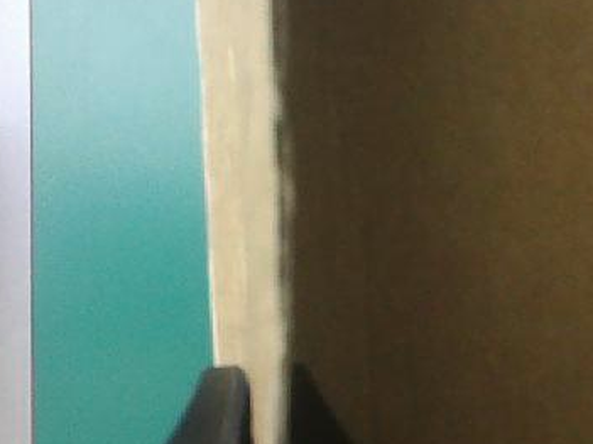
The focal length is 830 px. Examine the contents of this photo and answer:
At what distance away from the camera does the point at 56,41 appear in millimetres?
440

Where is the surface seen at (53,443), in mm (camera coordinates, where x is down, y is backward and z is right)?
(130, -487, -143)

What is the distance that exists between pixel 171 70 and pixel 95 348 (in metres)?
0.163

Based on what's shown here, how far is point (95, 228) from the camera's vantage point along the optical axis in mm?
437

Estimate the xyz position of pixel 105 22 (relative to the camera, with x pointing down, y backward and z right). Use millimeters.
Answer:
(-100, -410, -95)

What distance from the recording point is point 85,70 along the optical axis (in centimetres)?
42.6

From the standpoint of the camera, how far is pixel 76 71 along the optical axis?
43.1 centimetres

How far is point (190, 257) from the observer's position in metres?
0.391

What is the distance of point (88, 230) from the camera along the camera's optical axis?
44.1cm

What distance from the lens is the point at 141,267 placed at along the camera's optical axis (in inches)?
16.35

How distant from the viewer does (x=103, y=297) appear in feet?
1.439

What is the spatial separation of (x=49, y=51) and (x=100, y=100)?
0.165 feet

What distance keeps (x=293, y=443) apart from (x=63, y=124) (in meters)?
0.380

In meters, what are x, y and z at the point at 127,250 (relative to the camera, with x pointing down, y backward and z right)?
(0.015, -0.421, -0.086)

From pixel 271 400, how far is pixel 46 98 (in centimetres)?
38.6

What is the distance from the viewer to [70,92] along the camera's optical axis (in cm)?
43.7
